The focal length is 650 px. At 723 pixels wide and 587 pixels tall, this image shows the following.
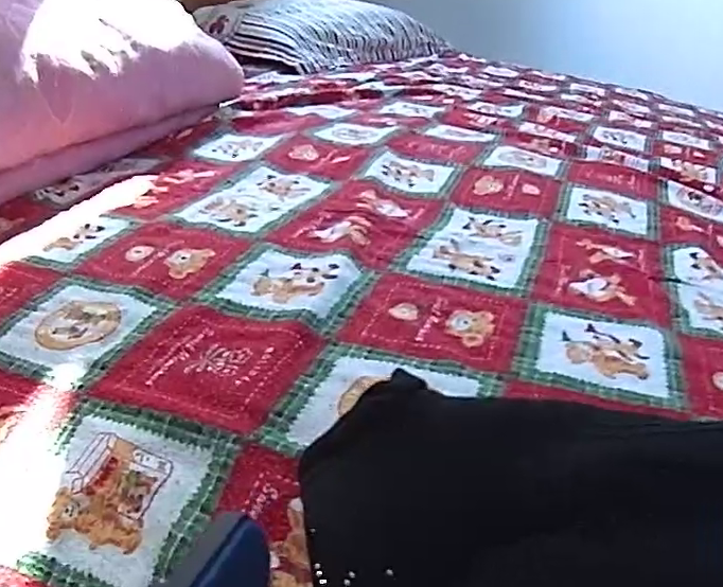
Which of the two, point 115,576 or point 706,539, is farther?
point 115,576

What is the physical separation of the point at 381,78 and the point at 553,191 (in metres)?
0.56

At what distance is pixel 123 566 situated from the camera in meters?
0.23

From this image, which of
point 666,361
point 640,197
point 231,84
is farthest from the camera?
point 231,84

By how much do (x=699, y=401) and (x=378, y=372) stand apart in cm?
17.2

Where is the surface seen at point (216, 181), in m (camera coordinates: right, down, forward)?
(-0.134, -0.100, 0.575)

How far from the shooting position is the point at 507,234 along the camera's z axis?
0.52m

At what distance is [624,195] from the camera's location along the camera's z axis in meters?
0.60

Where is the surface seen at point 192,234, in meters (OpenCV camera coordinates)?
(-0.125, -0.043, 0.464)

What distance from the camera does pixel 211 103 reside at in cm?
76.0

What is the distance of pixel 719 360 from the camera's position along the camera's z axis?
349mm

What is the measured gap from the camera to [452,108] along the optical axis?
91.0 centimetres

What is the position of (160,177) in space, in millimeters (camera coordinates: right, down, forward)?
(-190, -107, 580)

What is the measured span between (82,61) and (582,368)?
20.10 inches

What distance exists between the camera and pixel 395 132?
2.405 ft

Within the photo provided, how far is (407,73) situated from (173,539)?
103.3 cm

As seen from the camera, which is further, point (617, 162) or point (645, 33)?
point (645, 33)

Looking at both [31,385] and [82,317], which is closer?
[31,385]

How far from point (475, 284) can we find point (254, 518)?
23.5cm

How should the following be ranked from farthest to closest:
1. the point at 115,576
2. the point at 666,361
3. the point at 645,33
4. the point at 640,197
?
the point at 645,33 > the point at 640,197 > the point at 666,361 > the point at 115,576

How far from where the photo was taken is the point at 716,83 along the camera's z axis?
2.04 metres

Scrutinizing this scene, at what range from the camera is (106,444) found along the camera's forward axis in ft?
0.91

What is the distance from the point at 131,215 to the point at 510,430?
0.38 m
